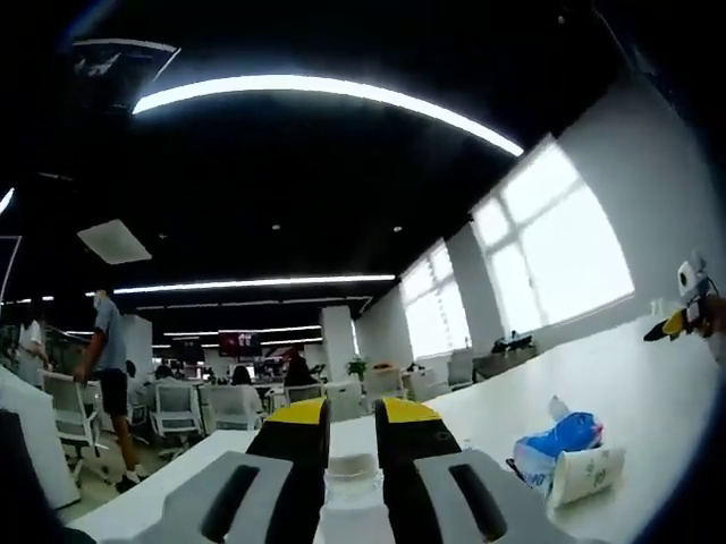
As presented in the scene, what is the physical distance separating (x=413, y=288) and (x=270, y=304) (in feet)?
10.651

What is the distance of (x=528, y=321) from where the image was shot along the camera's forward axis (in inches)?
93.98

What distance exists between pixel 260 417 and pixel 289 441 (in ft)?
9.516

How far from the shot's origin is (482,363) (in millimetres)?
2515

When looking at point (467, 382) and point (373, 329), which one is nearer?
point (467, 382)

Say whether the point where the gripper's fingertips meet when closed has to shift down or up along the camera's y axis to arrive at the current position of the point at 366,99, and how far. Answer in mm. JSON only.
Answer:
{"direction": "up", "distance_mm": 1362}

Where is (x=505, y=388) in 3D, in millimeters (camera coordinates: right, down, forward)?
(614, 429, 812)

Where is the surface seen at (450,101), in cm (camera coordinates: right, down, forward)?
(85.1, -172.5, 162.7)

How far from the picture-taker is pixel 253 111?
151.4 centimetres

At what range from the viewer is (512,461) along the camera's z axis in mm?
232

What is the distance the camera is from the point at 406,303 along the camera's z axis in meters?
5.713

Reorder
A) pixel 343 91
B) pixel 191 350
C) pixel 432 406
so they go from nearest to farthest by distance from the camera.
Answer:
pixel 432 406 → pixel 343 91 → pixel 191 350

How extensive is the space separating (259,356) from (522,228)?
4.130 m

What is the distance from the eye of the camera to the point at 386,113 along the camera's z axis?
1.812 meters

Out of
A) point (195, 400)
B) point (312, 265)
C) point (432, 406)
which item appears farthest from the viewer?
point (312, 265)

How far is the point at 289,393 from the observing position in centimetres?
253.3

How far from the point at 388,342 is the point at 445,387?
284.2 centimetres

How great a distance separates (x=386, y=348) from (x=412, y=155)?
440.7 cm

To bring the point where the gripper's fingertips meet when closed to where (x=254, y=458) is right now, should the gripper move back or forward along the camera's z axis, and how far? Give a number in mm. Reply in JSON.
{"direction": "back", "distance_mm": 71}

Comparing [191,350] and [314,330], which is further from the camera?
[314,330]

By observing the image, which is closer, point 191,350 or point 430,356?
point 191,350

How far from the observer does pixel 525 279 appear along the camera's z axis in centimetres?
241.7

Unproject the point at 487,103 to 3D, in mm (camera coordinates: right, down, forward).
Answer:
(1264, -1810, 1607)

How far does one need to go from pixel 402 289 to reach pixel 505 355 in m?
3.872

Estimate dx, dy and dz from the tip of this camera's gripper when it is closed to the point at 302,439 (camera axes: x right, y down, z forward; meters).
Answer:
(-0.018, 0.004, -0.053)

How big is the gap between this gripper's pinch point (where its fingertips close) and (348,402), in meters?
3.264

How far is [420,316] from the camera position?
5.083 m
